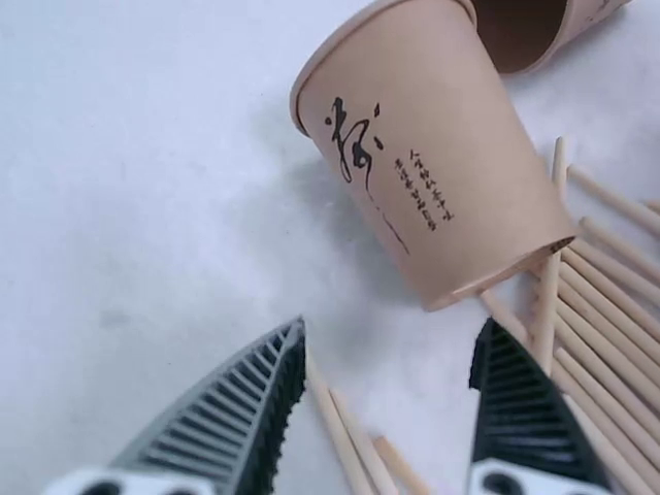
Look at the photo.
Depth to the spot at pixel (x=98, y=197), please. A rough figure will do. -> 0.19 m or so.
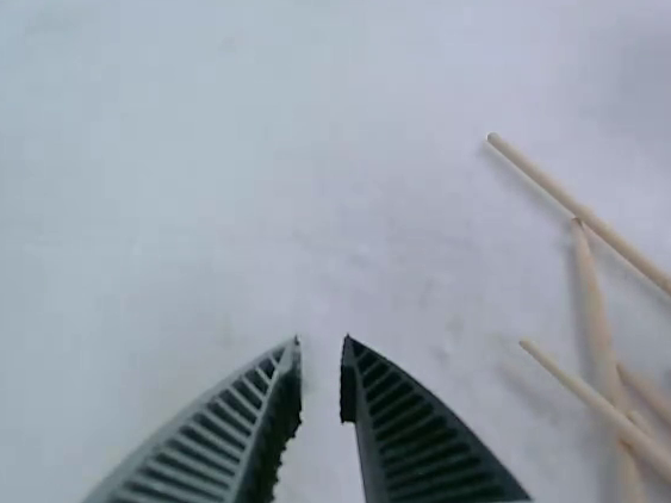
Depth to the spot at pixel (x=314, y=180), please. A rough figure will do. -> 0.24 m or so.
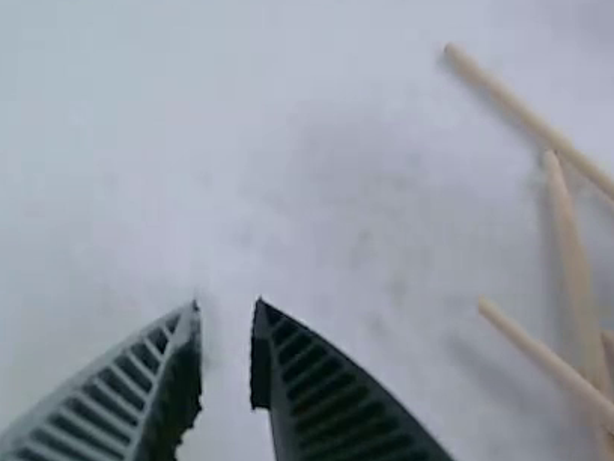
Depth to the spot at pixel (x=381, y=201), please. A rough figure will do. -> 0.21 m or so.
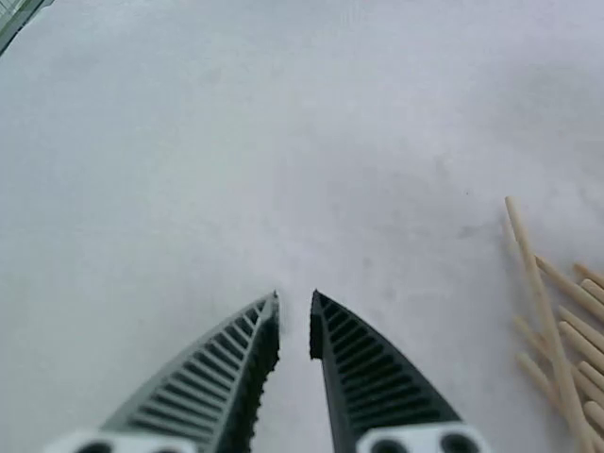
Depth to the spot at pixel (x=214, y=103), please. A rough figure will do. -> 0.30 m or so.
